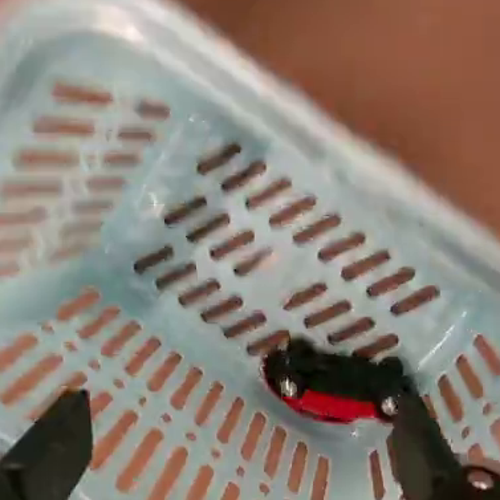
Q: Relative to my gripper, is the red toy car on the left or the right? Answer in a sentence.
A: Pretty sure it's right.
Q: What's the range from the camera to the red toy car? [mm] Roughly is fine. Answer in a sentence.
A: It's 371 millimetres away.
